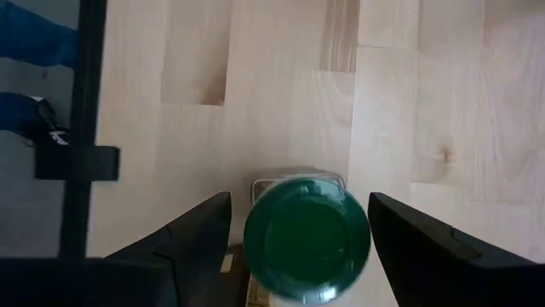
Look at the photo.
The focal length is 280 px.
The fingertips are 9.3 centimetres off the table.
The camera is 20.2 centimetres above the table.
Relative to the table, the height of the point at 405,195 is 0.0 centimetres.
